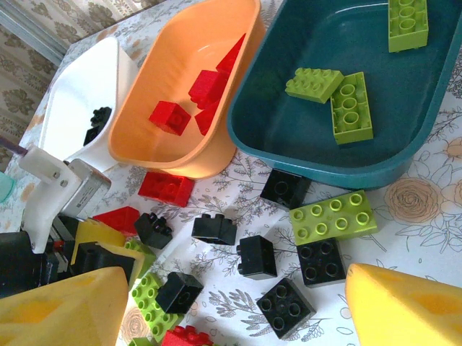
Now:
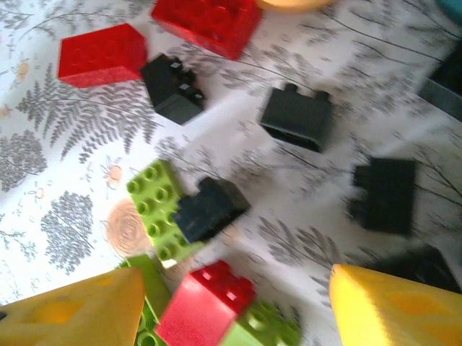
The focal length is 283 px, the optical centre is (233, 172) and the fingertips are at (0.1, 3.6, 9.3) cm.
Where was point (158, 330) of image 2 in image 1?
out of view
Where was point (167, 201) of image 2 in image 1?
[154, 295]
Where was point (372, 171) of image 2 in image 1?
[242, 246]
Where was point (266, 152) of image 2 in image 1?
[207, 252]
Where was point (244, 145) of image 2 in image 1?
[195, 252]
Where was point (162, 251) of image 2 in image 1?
[154, 328]
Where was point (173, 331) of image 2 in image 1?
out of view
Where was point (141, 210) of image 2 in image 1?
[141, 306]
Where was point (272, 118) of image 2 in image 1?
[196, 232]
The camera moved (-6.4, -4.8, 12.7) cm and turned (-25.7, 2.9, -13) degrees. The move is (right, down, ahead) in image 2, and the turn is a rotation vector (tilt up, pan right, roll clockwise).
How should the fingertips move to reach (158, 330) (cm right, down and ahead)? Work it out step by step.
In image 1: out of view, so can't triangulate
Depth ≈ 14.4 cm
Right of the camera = (x - centre x) · depth / focal length = (158 - 233) · 14.4 / 283 = -3.8 cm
Down from the camera = (y - centre y) · depth / focal length = (330 - 172) · 14.4 / 283 = 8.0 cm
Offset = (right, down, depth) - fingertips = (-3.8, 8.0, 14.4) - (0.1, 3.6, 9.3) = (-3.9, 4.4, 5.1) cm
Between the fingers? no
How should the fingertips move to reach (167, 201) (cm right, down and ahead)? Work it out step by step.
In image 1: (154, 295)
Lens distortion: small
With the camera's turn undone = (154, 295) rotated by (25.7, -2.9, 13) degrees = (134, 142)
Shift in y = 142 - 201 = -59 px
Pixels from centre = 142 - 172 = -30 px
Depth = (focal length · move down - pixels from centre · move ahead) / shift = (283 · (-4.8) - (-30) · 12.7) / (-59) = (-1358.4 - (-381)) / (-59) = -977.4 / (-59) = 16.6 cm
Right of the camera = (x - centre x) · depth / focal length = (167 - 233) · 16.6 / 283 = -3.9 cm
Down from the camera = (y - centre y) · depth / focal length = (201 - 172) · 16.6 / 283 = 1.7 cm
Offset = (right, down, depth) - fingertips = (-3.9, 1.7, 16.6) - (0.1, 3.6, 9.3) = (-4.0, -1.9, 7.3) cm
Between the fingers? no
